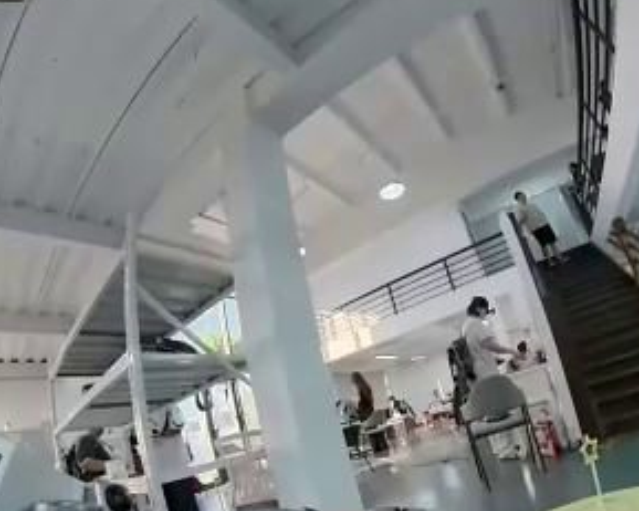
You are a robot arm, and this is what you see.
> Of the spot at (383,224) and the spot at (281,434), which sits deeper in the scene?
The spot at (383,224).
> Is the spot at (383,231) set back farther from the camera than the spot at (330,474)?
Yes.
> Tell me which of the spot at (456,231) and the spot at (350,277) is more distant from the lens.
The spot at (350,277).
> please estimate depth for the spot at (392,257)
~7.66 meters.
